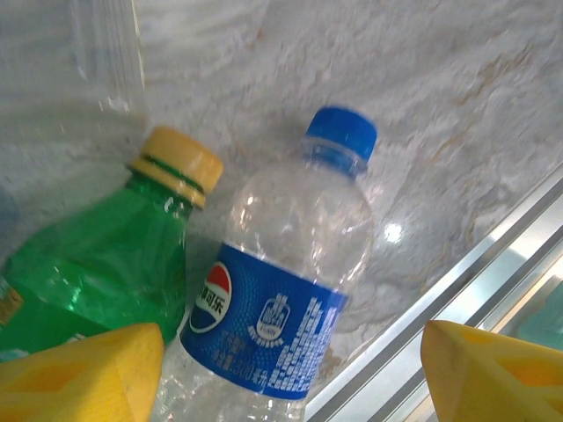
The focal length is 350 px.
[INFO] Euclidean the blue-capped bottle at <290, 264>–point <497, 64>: 19.6 centimeters
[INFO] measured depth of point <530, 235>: 23.5 centimeters
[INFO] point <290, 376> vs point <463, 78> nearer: point <290, 376>
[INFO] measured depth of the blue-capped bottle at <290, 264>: 12.1 centimeters
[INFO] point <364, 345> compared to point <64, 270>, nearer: point <64, 270>
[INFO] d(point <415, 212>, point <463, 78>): 8.7 centimeters
